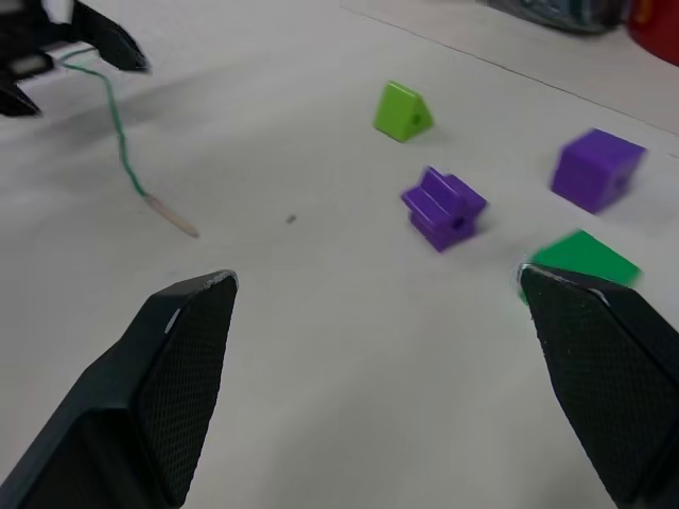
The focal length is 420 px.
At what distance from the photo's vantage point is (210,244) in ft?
0.729

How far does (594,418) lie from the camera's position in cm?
7.4

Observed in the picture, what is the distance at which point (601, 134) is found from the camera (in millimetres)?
213

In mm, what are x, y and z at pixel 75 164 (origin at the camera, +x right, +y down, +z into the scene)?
(-185, -61, 288)

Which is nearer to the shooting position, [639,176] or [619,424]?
[619,424]

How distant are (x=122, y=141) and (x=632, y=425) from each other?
1.095 ft

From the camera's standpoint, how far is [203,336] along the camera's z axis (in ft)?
0.257

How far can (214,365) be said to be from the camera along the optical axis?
0.086m

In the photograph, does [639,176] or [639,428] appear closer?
[639,428]

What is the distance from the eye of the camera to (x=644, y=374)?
62mm

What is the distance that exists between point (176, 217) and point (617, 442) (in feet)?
0.747

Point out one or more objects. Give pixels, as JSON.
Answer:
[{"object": "white table", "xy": [317, 349]}]

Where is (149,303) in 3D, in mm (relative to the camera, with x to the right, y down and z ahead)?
(-34, 9, 74)

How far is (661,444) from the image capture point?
0.061 meters

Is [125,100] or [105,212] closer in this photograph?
[105,212]

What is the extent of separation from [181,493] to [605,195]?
223 mm

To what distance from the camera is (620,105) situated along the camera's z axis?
0.292m

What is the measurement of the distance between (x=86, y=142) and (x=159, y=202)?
110 millimetres
